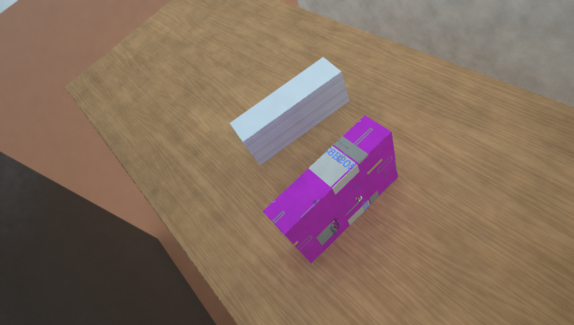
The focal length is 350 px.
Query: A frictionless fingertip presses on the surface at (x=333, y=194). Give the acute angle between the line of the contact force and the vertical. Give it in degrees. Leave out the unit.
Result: 90
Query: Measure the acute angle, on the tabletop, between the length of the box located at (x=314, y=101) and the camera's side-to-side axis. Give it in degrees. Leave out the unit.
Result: 31
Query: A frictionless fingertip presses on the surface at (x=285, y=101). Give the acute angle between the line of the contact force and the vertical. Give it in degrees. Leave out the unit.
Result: 0
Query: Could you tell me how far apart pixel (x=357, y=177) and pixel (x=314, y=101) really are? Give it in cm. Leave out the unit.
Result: 18.1
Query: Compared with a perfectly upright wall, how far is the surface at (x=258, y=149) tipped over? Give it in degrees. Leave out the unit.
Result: 0
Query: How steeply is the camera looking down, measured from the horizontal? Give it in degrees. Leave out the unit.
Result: 53
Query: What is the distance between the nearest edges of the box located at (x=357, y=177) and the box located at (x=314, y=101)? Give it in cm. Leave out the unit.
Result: 12.2
